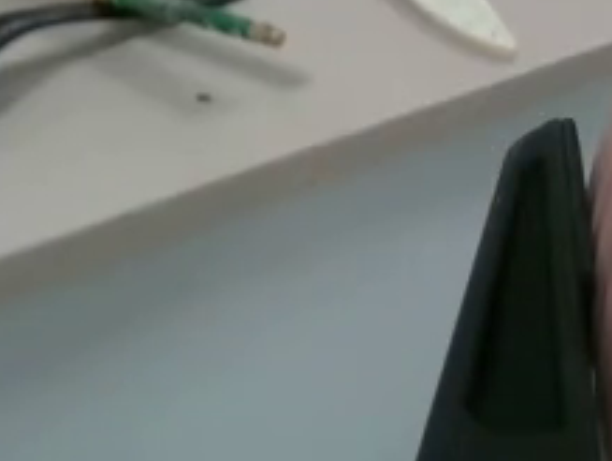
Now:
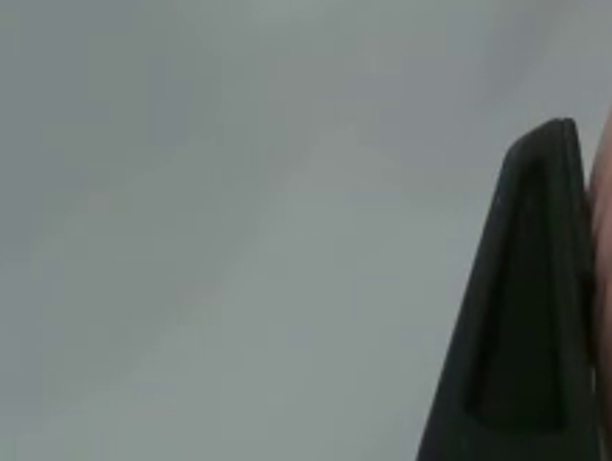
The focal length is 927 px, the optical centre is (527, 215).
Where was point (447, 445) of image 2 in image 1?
on the gripper
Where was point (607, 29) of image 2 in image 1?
hidden
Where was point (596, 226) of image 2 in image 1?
on the gripper
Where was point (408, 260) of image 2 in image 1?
out of view
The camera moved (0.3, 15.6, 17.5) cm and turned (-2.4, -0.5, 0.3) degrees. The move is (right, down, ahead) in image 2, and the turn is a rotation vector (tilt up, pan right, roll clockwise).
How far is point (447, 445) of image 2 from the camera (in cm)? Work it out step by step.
Match in image 1: it moves with the camera, so can't triangulate
Depth ≈ 7.7 cm
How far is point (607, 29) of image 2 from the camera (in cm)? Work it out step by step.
Match in image 1: hidden, so can't triangulate
Depth ≈ 40.6 cm
